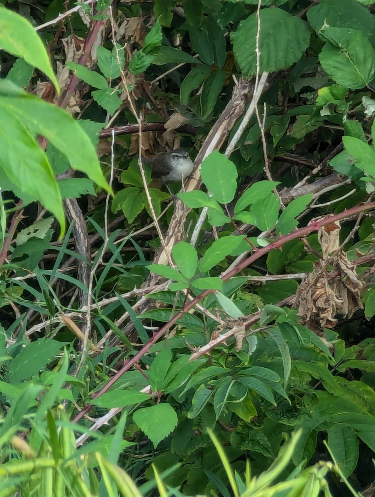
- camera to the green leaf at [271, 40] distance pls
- about 114.4 cm
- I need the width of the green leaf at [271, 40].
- about 10.5 cm
